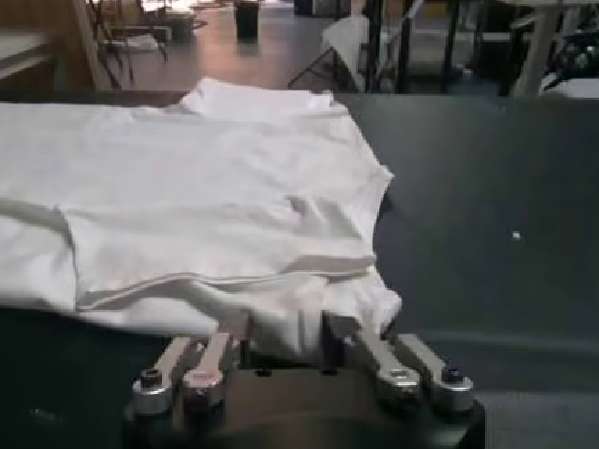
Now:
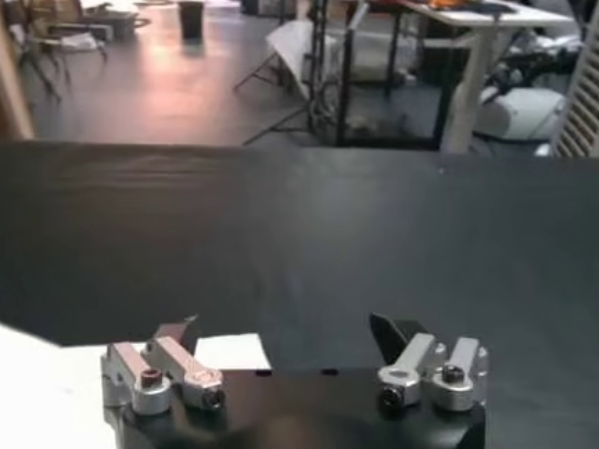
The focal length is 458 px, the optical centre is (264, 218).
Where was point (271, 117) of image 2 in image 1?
hidden
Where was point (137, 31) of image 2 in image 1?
[195, 32]
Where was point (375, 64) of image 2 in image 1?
[431, 59]
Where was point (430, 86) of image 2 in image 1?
[488, 81]
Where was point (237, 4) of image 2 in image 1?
[291, 5]
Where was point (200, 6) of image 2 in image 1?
[255, 7]
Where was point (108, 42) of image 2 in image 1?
[168, 43]
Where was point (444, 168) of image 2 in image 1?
[505, 107]
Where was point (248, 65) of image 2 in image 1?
[303, 63]
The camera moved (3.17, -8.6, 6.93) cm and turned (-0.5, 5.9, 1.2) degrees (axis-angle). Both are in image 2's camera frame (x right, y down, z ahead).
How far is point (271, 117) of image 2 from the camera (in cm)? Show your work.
Match in image 1: hidden, so can't triangulate
Estimated depth ≈ 286.9 cm
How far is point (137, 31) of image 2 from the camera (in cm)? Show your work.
Match in image 1: (195, 32)
Lens distortion: small
With the camera's turn undone = (195, 32) rotated by (0.5, -5.9, -1.2) degrees = (141, 25)
Shift in y = 25 − 31 = -6 px, too small to triangulate
Estimated depth ≈ 510.9 cm
